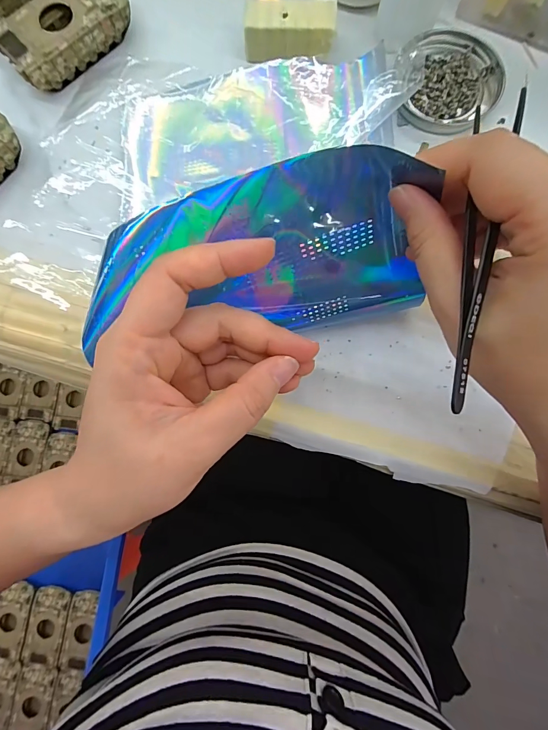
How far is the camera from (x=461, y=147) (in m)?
0.125

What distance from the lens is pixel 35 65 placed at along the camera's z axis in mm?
240

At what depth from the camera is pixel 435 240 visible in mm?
144

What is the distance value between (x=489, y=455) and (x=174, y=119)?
314 mm

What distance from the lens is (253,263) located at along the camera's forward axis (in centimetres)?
14.5

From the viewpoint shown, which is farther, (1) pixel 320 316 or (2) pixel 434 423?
(2) pixel 434 423

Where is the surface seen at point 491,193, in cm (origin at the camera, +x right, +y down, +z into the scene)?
(7.6, -6.0, 11.9)

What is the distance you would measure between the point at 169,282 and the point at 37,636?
1.973ft

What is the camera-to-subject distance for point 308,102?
0.769 feet

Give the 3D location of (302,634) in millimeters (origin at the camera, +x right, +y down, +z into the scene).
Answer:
(21, 198, 252)

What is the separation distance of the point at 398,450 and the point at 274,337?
0.425ft

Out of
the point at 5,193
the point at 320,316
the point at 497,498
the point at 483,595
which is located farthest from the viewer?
the point at 483,595

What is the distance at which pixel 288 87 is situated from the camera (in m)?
0.237

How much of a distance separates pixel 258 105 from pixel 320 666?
364 millimetres

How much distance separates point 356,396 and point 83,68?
1.065ft

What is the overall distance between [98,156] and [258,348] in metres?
0.212

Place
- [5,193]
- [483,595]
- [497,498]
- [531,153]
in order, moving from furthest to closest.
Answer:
[483,595], [5,193], [497,498], [531,153]

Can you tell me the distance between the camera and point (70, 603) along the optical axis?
47.3 cm

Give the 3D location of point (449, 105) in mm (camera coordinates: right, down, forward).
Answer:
(132, -195, 256)

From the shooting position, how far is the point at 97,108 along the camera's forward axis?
0.247 meters

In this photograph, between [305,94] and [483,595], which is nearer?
[305,94]

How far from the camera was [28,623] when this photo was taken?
470 mm

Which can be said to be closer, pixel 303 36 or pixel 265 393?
pixel 265 393
